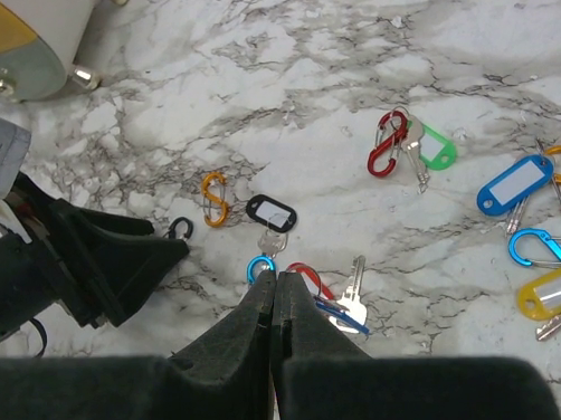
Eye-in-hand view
Query: Where along the depth axis is pixel [522, 228], counting from the camera? Answer in a sentence.
Result: It's roughly 0.259 metres from the lens.
Query: From where the camera sits, does pixel [292, 228] lie nearer than pixel [51, 107]?
Result: Yep.
Query: Can you tell how far pixel [349, 265] is from the camera? Tell me briefly.
Result: Roughly 0.305 metres.
Query: What is the depth value of pixel [523, 97]? Answer in a sentence.
Result: Pixel [523, 97] sits about 0.288 metres away.
